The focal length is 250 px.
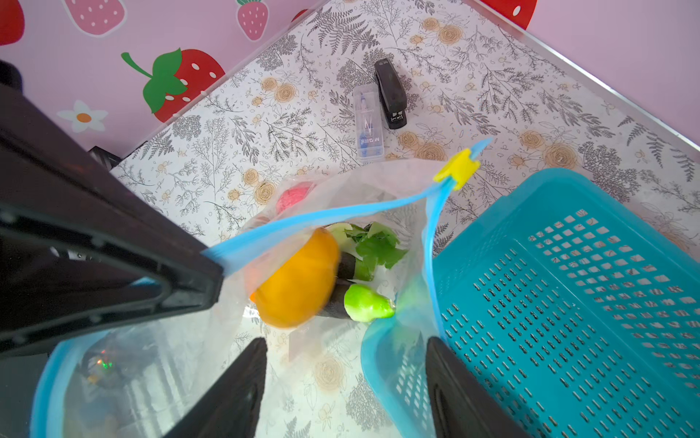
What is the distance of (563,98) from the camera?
362 mm

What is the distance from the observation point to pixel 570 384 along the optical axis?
26.9 centimetres

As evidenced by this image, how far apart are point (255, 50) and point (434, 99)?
1.338 feet

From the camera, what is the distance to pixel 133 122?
0.499 meters

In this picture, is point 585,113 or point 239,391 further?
point 585,113

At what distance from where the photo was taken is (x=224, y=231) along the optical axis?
39.4cm

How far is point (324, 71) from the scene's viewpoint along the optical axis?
17.73 inches

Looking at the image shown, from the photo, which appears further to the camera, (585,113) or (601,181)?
(585,113)

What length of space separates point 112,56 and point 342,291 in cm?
53.2

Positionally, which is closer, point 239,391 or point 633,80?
point 239,391

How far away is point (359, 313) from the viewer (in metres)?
0.211

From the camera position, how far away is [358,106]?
397 millimetres

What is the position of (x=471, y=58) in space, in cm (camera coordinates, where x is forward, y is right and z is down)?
(40.6, 20.7, -23.8)

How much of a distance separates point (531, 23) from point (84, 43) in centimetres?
72.1

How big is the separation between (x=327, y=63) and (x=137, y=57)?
1.092 feet

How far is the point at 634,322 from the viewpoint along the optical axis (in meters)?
0.254

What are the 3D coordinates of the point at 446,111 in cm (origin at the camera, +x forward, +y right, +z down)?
(38.8, 15.8, -15.0)
